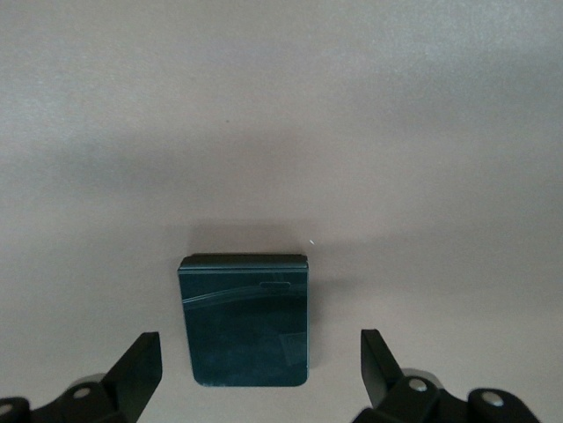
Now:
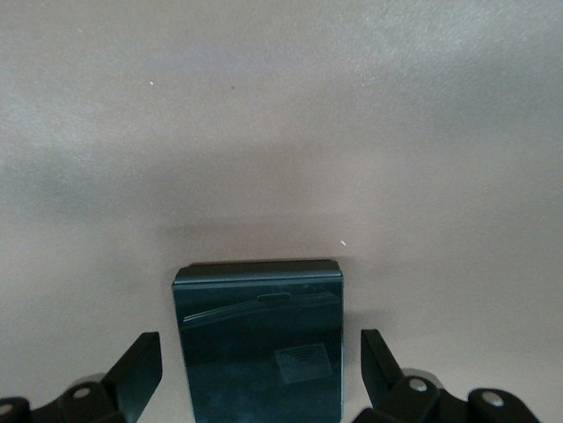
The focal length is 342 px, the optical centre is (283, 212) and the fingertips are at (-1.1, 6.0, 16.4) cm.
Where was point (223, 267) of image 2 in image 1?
[218, 257]
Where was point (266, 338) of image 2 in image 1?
[250, 316]
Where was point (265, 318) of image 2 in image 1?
[251, 301]
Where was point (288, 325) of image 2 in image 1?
[268, 305]
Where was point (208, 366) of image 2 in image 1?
[205, 338]
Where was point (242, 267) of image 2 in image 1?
[233, 258]
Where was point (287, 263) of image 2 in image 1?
[267, 256]
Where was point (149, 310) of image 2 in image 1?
[159, 289]
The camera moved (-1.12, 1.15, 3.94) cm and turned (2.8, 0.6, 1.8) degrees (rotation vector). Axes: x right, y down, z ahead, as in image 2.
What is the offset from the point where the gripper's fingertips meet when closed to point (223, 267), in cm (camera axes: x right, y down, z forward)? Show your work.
Match in image 1: (218, 257)
Lens distortion: small
With the camera's turn undone = (218, 257) rotated by (-2.8, -0.6, -1.8) degrees = (215, 276)
Disparity in y = 276 - 267 = 9 px, too small to triangulate
Estimated depth ≈ 14.8 cm
Right of the camera = (x - centre x) * depth / focal length = (223 - 283) * 14.8 / 342 = -2.6 cm
Down from the camera = (y - centre y) * depth / focal length = (267 - 212) * 14.8 / 342 = 2.4 cm
From the fingertips = (right, down, depth) - fingertips = (-2.6, 2.4, 14.8) - (-1.1, 6.0, 16.4) = (-1.5, -3.6, -1.6) cm
Is that point where the fingertips would close? no
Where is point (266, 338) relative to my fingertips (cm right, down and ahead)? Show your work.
Match in image 1: (250, 316)
Lens distortion: small
With the camera's turn undone = (250, 316) rotated by (-2.8, -0.6, -1.8) degrees = (249, 336)
Disparity in x = 249 - 266 = -17 px
Pixels from centre = 249 - 283 = -34 px
Depth = (focal length * move right - pixels from centre * move ahead) / disparity = (342 * (-1.12) - (-34) * 3.94) / (-17) = (-383.04 - (-133.96)) / (-17) = -249.08 / (-17) = 14.7 cm
Right of the camera = (x - centre x) * depth / focal length = (266 - 283) * 14.7 / 342 = -0.7 cm
Down from the camera = (y - centre y) * depth / focal length = (338 - 212) * 14.7 / 342 = 5.4 cm
From the fingertips = (right, down, depth) - fingertips = (-0.7, 5.4, 14.7) - (-1.1, 6.0, 16.4) = (0.4, -0.6, -1.7) cm
Is that point where the fingertips would close? yes
